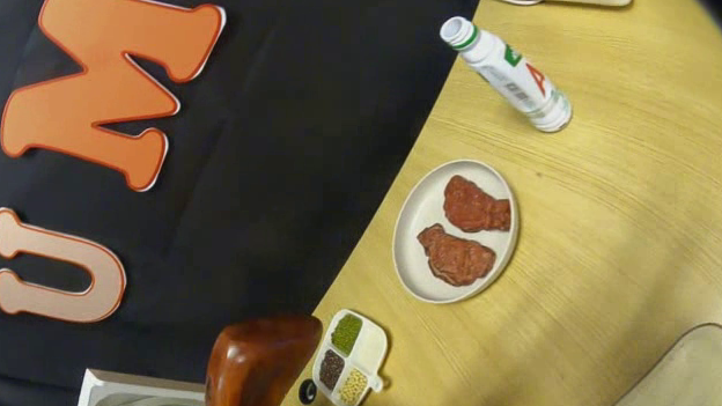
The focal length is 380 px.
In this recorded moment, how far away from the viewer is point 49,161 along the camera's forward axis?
460 mm

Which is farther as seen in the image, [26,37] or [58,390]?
[58,390]

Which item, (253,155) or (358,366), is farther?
(253,155)

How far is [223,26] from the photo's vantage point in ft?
1.677

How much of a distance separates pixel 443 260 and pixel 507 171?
168 millimetres

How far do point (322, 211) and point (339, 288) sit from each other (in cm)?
18.1

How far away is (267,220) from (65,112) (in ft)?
1.433

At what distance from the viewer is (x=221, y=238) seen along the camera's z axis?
67.0 cm

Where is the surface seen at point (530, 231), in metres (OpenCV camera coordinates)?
(0.218, 0.032, 0.431)

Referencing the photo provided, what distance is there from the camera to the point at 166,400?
0.291 metres

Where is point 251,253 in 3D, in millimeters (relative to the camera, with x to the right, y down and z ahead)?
(-218, 116, 711)

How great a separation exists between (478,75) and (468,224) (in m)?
0.303

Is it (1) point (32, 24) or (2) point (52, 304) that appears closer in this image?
(1) point (32, 24)

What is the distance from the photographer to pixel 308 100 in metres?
0.626

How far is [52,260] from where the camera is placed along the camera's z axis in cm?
53.4

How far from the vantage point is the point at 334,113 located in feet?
2.152

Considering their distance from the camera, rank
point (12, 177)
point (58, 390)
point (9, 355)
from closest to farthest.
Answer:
point (12, 177), point (9, 355), point (58, 390)

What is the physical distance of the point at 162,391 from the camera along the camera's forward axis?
28.7cm

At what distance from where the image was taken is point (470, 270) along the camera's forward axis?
46.9 centimetres

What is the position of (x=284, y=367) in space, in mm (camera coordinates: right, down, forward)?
(-17, 47, 84)

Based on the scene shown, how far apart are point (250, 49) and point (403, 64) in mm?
286

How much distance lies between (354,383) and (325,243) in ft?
1.110

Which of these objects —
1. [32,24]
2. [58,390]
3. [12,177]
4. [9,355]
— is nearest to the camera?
[32,24]
